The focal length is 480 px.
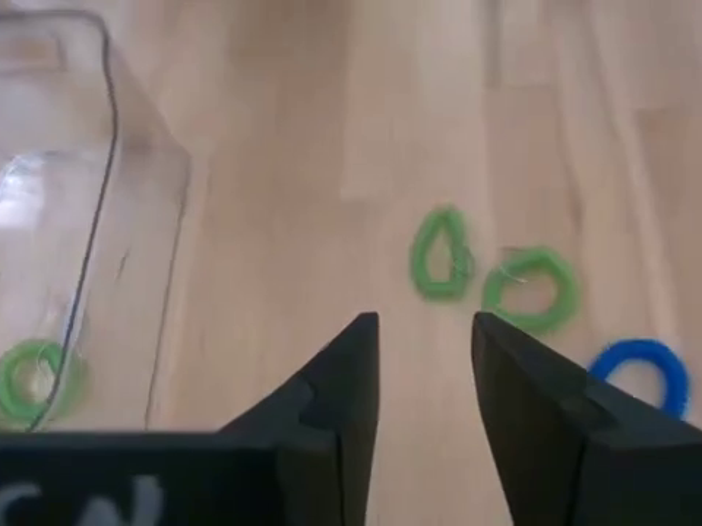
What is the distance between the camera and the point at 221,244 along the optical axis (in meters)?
0.310

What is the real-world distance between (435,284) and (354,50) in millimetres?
190

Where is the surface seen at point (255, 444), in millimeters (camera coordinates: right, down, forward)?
(-7, 13, 34)

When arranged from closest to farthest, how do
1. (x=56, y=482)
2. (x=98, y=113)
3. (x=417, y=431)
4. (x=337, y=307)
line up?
(x=56, y=482) → (x=417, y=431) → (x=337, y=307) → (x=98, y=113)

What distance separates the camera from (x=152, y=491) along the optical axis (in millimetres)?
36

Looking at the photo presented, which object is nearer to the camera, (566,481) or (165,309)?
(566,481)

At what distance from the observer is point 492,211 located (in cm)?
29.0

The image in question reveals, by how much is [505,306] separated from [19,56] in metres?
0.430

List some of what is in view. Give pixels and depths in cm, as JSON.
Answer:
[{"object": "blue spring keychain", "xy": [639, 374], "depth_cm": 24.9}]

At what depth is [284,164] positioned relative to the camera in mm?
324

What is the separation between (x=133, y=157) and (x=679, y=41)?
39.0 centimetres

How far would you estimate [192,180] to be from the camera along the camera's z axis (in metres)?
0.330

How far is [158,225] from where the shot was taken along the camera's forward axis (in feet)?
1.055

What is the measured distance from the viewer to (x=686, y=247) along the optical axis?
26.6cm

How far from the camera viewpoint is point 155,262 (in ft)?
1.025

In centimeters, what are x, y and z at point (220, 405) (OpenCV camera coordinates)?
(-7.5, 8.2, 27.6)

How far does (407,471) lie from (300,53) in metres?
0.296

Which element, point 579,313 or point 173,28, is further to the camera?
point 173,28
